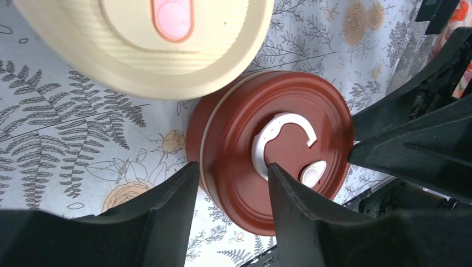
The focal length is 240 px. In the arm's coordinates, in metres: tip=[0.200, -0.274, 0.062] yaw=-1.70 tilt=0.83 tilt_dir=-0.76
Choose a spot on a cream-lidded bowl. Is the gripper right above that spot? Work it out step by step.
Cream-lidded bowl: pixel (164, 49)
Going straight down, the gripper lands at: (233, 166)
Gap right in the image ≈ -0.041 m
Gap up in the image ≈ 0.065 m
Image right, in the arm's axes = (cos(yaw), sin(yaw)) = (cos(-1.70), sin(-1.70)) = (-0.129, -0.992)
Image up, in the arm's axes = (-sin(yaw), cos(yaw)) = (0.992, -0.129)
Move = gap right × image right + gap up × image up = -0.041 × (-0.129, -0.992) + 0.065 × (0.992, -0.129) = (0.070, 0.032) m
Goal = tip + move = (0.200, -0.274) + (0.070, 0.032) = (0.270, -0.242) m
Length of the move = √(0.070² + 0.032²) = 0.077 m
Lined up (within 0.02 m)? 0.077 ≥ 0.02, so no
